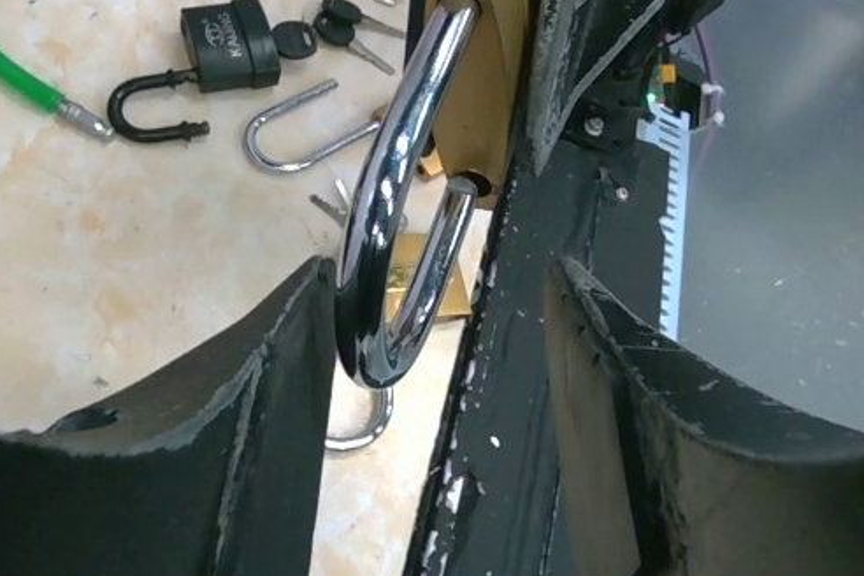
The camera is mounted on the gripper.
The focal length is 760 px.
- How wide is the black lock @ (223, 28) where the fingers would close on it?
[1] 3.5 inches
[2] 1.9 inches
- 2
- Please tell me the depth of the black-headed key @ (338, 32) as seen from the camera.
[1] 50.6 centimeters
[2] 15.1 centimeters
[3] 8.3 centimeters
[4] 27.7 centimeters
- 1
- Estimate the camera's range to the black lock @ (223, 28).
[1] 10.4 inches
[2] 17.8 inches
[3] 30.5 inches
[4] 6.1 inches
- 2
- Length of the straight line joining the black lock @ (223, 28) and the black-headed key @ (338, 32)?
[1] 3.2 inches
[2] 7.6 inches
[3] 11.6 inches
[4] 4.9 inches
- 1
